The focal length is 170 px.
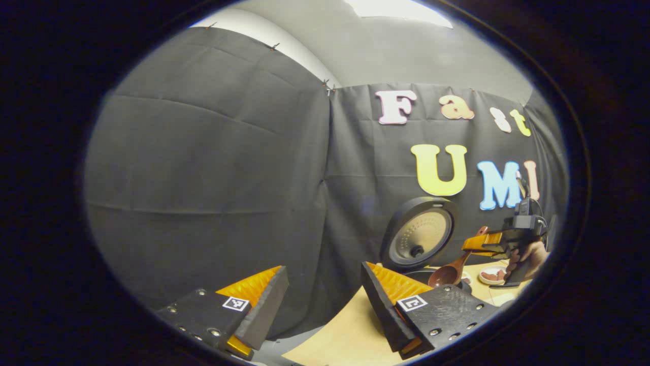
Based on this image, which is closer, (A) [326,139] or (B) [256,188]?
(B) [256,188]

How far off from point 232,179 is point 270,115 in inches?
15.53

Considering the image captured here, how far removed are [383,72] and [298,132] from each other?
2315mm

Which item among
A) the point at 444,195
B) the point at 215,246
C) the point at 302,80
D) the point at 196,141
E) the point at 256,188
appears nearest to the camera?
the point at 196,141

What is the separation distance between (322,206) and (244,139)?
62.0 cm

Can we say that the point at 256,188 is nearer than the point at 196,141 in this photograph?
No

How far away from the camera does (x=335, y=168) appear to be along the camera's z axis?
101.1 cm

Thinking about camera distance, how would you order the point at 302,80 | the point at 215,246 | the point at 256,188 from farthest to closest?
the point at 302,80, the point at 256,188, the point at 215,246

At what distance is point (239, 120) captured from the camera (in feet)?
1.761

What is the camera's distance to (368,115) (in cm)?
98.4

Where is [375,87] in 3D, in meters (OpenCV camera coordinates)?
(0.378, -0.862, 1.000)

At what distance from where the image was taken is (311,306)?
0.836m

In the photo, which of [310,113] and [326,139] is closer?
[310,113]

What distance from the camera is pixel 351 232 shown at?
3.017ft

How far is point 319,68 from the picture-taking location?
5.791 feet

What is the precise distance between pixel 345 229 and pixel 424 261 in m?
0.570

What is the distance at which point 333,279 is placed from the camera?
0.941 metres

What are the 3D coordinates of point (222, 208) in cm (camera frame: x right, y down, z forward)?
(-37.0, 9.5, 48.9)

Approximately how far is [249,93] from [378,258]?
1.199 meters

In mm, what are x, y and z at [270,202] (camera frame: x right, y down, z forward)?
(-248, 85, 686)

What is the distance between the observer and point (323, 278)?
0.964m

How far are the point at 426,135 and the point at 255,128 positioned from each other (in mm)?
940

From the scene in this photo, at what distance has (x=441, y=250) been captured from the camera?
392 millimetres
